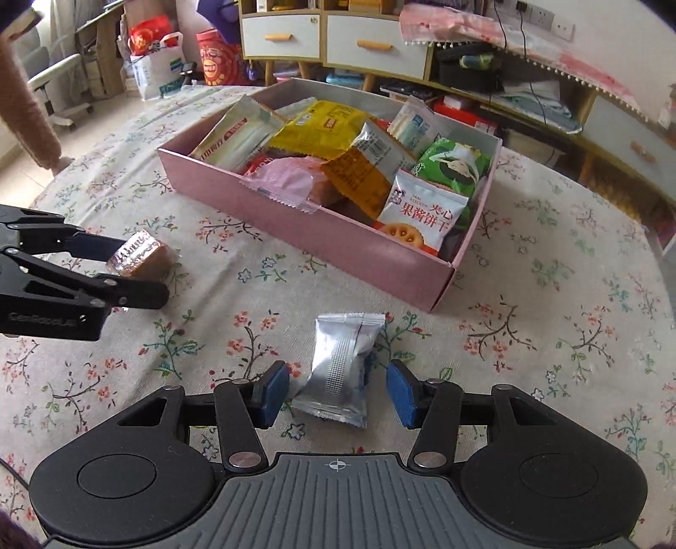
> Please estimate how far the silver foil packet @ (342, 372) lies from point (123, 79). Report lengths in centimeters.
about 232.5 centimetres
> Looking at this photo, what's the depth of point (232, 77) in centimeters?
about 117.0 centimetres
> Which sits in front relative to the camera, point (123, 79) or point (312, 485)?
point (312, 485)
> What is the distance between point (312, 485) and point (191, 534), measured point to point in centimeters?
about 2.4 centimetres
